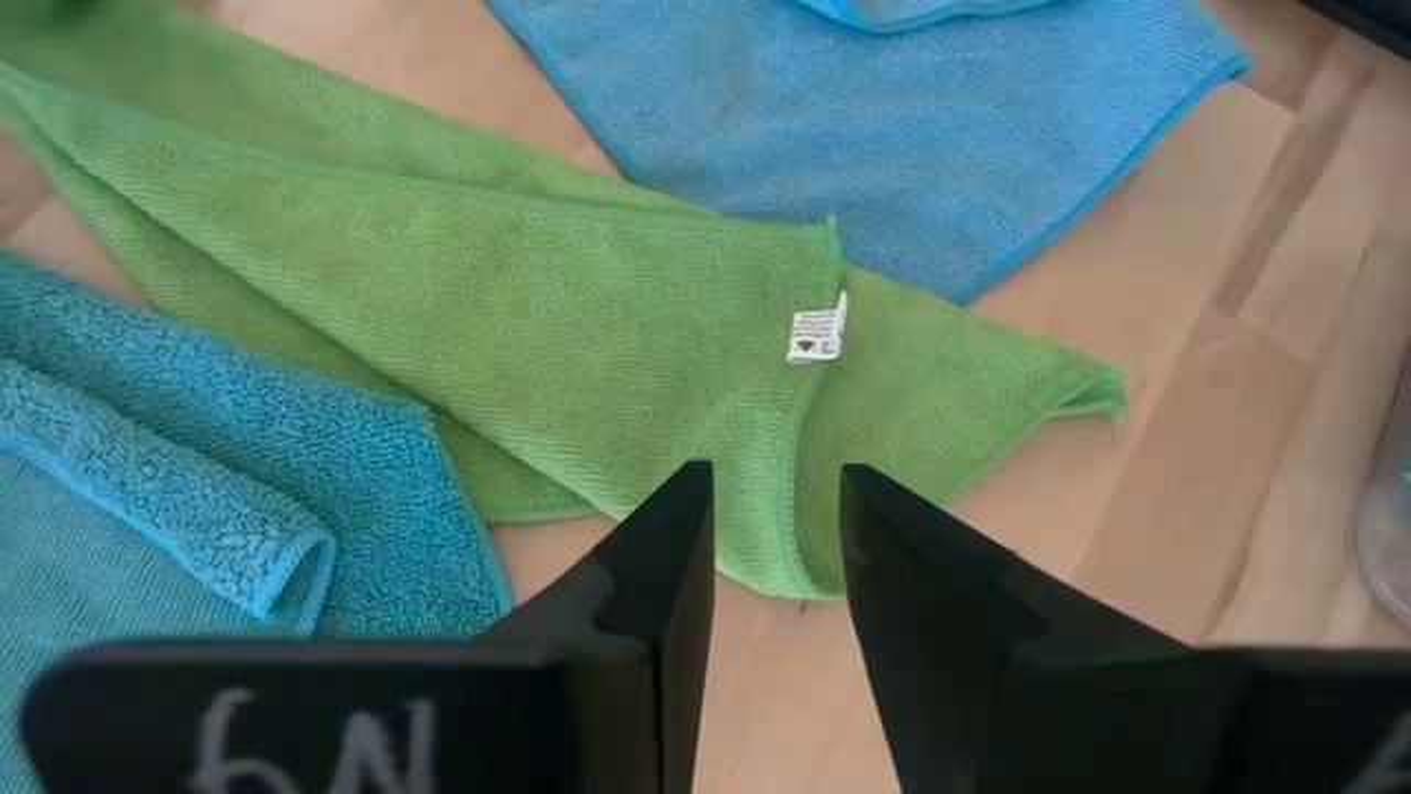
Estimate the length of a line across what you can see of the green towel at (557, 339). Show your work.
Real size ≈ 34.2 cm
Endpoints: (46, 169), (972, 478)
Size in pixels = √((972 - 46)² + (478 - 169)²) = 976 px
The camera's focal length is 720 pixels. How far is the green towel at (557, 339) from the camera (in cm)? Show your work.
Distance = focal length × real size / size in pixels = 720 × 34.2 / 976 = 25.2 cm
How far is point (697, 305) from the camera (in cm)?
25.2
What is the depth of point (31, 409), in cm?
22.5
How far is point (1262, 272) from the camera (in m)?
0.284
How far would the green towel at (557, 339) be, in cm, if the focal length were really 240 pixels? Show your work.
Distance = focal length × real size / size in pixels = 240 × 34.2 / 976 = 8.4 cm
